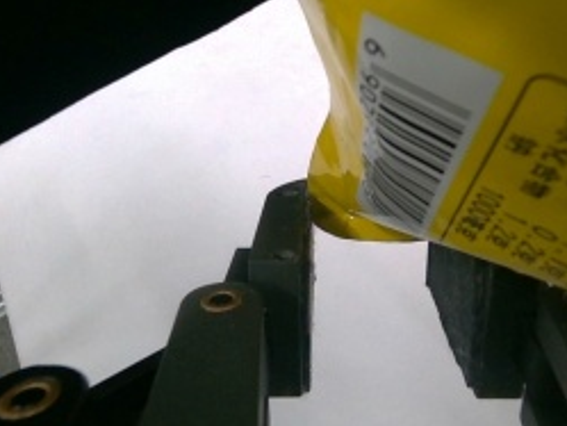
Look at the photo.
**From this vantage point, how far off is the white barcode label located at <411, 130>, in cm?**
5.8

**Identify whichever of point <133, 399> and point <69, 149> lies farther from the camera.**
point <69, 149>

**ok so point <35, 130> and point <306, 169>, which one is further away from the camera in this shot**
point <35, 130>

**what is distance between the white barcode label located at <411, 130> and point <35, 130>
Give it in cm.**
40.7

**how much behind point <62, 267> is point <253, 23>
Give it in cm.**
11.5

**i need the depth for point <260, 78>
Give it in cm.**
36.4

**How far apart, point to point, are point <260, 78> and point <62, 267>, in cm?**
18.3

